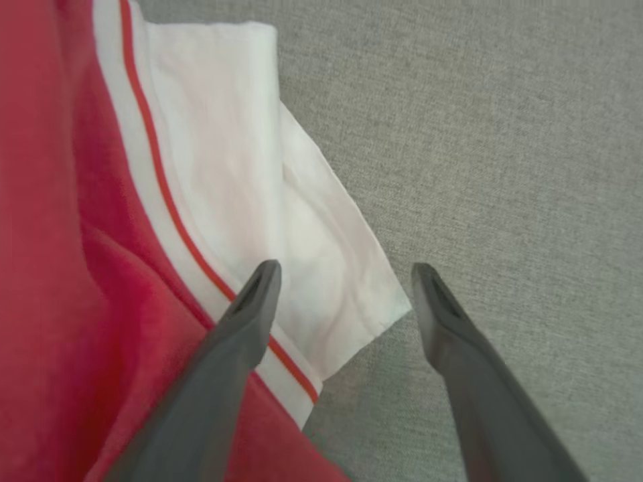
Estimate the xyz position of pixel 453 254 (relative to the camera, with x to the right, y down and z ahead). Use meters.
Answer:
(0.054, 0.005, 0.132)

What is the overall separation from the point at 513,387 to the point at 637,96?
17.2cm

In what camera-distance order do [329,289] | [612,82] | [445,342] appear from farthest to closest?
[612,82] → [329,289] → [445,342]

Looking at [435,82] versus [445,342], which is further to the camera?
[435,82]

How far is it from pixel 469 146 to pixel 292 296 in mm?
96

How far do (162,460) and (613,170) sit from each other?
19.3 centimetres

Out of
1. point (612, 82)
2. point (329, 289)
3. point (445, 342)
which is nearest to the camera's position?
point (445, 342)

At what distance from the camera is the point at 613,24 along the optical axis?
0.150 metres

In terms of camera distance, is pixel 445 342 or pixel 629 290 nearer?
pixel 445 342

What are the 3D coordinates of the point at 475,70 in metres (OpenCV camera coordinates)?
(0.068, -0.075, 0.140)

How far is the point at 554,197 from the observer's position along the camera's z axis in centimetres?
13.7

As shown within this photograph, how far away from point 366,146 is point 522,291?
8.8cm

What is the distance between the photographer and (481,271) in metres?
0.132

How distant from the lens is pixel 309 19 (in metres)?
0.138

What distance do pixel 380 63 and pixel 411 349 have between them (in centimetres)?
11.9

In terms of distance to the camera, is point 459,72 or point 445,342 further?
point 459,72

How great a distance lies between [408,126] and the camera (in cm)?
13.5

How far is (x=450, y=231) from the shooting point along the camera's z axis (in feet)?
0.435

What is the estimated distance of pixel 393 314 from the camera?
0.391 feet

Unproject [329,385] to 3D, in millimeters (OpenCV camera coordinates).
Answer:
(3, 56, 126)

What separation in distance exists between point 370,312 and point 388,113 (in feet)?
0.267

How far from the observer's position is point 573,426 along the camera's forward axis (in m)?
0.132

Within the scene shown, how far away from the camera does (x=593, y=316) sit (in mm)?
135
